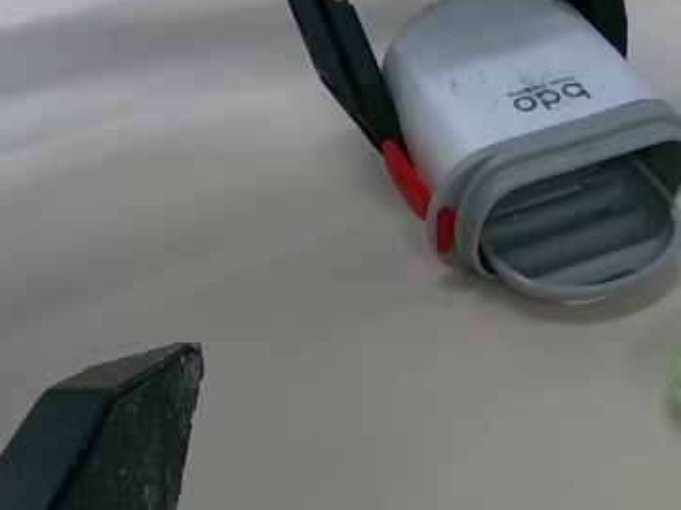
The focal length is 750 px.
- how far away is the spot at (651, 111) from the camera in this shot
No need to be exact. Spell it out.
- nineteen centimetres
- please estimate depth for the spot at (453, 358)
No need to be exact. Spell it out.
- eighteen centimetres
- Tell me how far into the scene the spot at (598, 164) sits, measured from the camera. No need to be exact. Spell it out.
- twenty centimetres
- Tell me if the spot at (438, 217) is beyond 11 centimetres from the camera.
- yes
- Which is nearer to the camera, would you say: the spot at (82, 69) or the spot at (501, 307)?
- the spot at (501, 307)
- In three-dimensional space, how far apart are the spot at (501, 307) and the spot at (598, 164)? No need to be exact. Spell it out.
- five centimetres
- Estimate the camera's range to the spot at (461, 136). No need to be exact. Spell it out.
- nineteen centimetres
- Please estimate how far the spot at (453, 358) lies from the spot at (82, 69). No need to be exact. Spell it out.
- twenty-four centimetres
